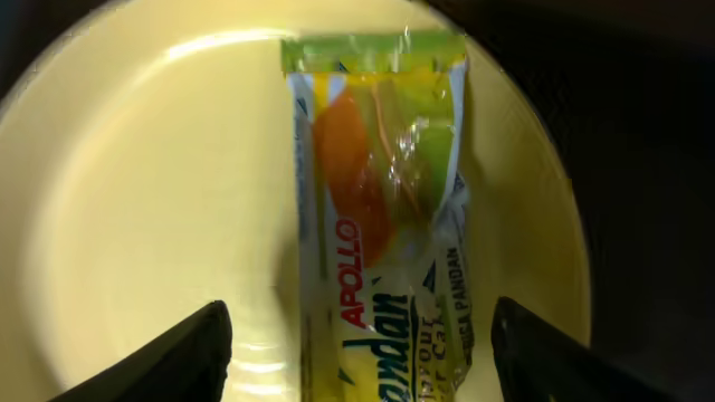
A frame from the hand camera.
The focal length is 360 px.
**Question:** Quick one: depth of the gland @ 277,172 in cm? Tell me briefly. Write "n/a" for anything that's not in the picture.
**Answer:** n/a

